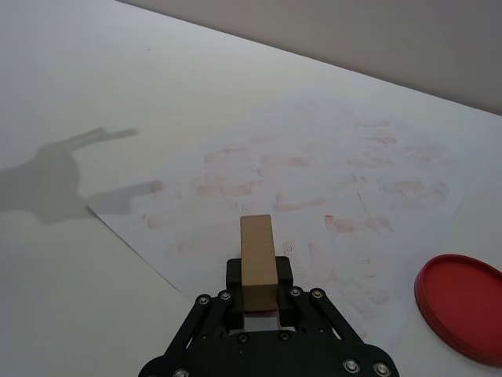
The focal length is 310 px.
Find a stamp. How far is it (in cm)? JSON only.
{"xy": [256, 239], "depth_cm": 17.2}
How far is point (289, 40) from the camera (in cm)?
47.1
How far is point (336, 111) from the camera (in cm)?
34.1
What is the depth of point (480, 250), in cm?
21.5
